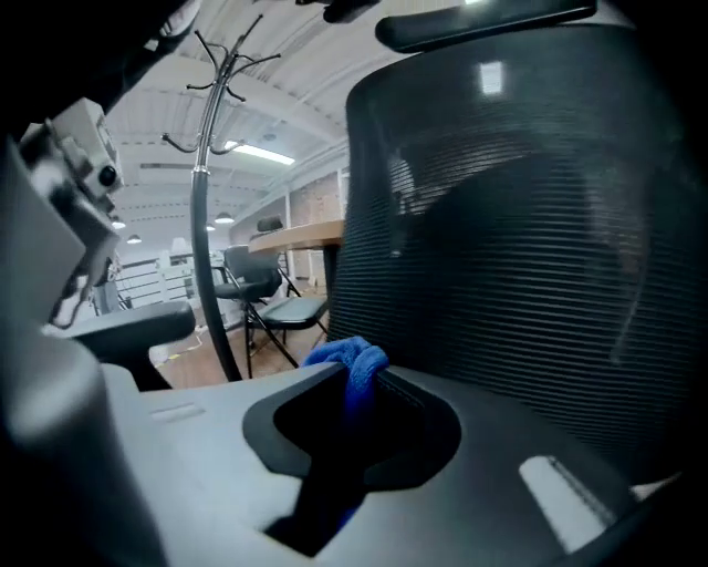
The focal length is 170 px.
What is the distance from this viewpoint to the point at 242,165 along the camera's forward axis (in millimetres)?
2751

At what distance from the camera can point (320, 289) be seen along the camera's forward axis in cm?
265.1

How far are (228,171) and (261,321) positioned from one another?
4097 millimetres

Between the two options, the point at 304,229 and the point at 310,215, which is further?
the point at 310,215

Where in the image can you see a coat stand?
(205,166)

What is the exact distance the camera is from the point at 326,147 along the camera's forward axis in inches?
99.77

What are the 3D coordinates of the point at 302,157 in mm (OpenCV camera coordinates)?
(-1219, -2739, 3159)

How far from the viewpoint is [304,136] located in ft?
8.032

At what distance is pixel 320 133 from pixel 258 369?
3162 millimetres

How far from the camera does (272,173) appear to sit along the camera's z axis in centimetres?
339.0

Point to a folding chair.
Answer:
(266, 298)

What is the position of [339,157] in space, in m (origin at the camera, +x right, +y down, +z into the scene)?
(-0.367, -2.514, 2.982)

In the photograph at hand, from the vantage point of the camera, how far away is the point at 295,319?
74.4 centimetres

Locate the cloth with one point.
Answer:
[351, 361]

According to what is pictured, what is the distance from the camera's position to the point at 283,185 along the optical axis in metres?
4.004

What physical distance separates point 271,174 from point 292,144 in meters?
1.156

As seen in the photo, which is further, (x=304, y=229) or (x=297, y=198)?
(x=297, y=198)

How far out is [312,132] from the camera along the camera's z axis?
6.743ft

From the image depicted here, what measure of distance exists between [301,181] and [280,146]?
111.4 centimetres
